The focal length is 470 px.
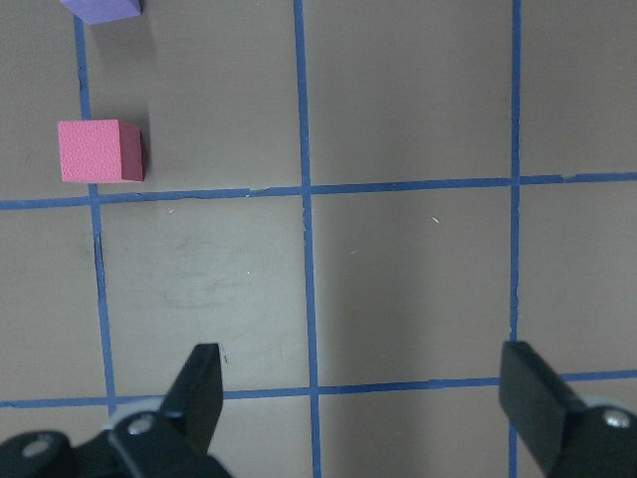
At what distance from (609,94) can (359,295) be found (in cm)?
36.5

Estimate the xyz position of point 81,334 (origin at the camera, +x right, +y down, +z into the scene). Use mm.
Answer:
(-286, 113, 540)

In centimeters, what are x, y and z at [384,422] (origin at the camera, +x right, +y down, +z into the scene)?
(7.0, 22.4, 56.2)

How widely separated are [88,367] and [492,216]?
0.503m

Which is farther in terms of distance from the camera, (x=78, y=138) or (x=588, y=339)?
(x=588, y=339)

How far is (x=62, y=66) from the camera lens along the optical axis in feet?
1.667

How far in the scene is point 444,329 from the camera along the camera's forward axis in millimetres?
551

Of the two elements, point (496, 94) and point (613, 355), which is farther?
point (613, 355)

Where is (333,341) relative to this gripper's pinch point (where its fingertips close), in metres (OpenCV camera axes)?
(-0.003, 0.084, 0.390)

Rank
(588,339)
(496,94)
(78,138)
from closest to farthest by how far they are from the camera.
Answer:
(78,138) → (496,94) → (588,339)

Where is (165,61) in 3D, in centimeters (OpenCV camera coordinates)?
(-17.7, -19.3, 51.0)

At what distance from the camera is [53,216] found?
0.525 meters

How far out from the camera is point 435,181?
1.744 ft

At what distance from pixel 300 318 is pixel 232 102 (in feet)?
0.844

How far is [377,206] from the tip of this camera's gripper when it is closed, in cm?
38.4

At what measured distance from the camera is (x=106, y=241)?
1.738 ft

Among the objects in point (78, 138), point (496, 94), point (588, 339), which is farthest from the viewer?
point (588, 339)

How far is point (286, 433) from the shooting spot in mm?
560

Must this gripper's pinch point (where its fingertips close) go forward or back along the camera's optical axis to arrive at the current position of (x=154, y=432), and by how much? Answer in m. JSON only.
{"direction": "back", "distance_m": 0.063}

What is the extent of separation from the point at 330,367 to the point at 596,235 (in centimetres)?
34.9

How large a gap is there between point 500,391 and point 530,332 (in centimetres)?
45.5

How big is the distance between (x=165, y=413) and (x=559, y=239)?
1.758 feet

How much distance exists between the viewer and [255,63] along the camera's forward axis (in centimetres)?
51.3

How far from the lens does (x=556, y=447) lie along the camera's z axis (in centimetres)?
10.4

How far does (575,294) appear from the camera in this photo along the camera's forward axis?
0.551m

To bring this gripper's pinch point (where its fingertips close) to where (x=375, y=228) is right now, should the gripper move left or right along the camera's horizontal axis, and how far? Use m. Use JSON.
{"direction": "right", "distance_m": 0.045}

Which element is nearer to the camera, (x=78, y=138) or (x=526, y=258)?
(x=78, y=138)
